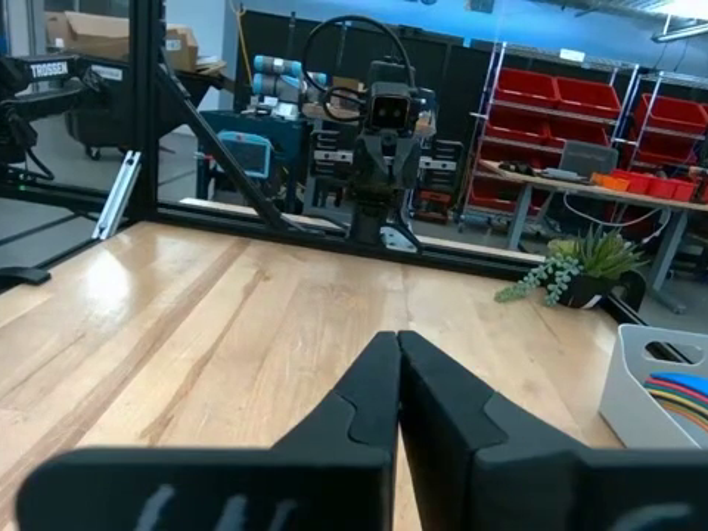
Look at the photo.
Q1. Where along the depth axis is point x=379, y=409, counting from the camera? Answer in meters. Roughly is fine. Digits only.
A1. 0.07

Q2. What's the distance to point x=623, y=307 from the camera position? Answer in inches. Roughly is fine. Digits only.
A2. 26

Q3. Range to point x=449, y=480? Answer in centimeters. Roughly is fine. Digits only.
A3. 7

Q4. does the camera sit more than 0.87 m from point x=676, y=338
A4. no

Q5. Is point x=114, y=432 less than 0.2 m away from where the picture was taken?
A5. no

